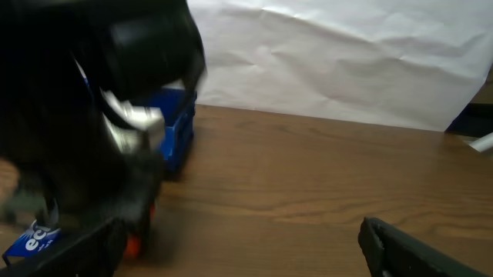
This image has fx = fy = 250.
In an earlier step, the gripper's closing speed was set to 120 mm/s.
How far does the blue candy packet at <31, 238> lie from the point of view of this shot? Roughly is fine. Answer: Maybe 24 cm.
Looking at the wrist camera feed, what's the up/down separation between the blue candy packet at <31, 238> and the gripper's pointing line? Roughly is fine. Answer: Estimate: 12 cm down.
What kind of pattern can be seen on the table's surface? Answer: The table has a brown wood-grain pattern.
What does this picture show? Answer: It shows a wooden tabletop in front of a white sheet, with a dark blurred object and some blue items on the left.
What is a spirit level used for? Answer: A spirit level is used to check whether a surface is level or upright.
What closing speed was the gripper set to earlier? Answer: The gripper's closing speed was set to 120 mm/s.
I'm aiming for the blue candy packet at <31, 238>: left or right from here? Answer: It's left for the blue candy packet at <31, 238>.
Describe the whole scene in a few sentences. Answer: A brown wooden table fills much of the view, with a white sheet behind it. On the left, a large, dark, blurry object close to the camera partly hides some blue items. Dark gripper fingers show at the bottom edge.
